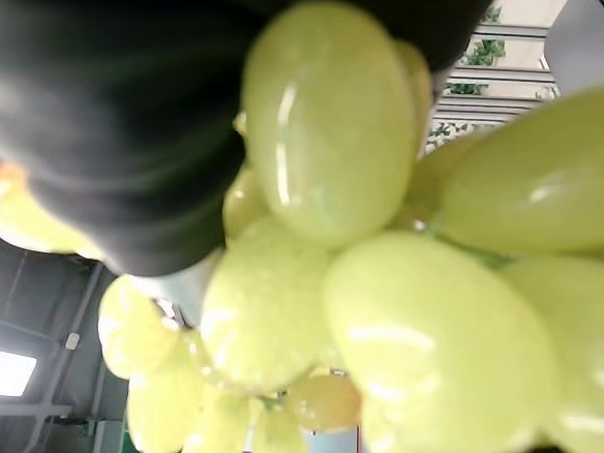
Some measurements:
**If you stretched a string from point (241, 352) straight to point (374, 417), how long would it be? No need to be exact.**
39 mm

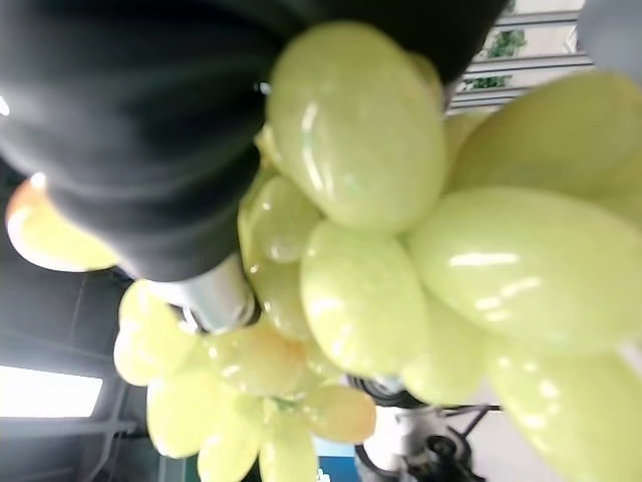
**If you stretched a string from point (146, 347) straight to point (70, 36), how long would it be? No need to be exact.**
91 mm

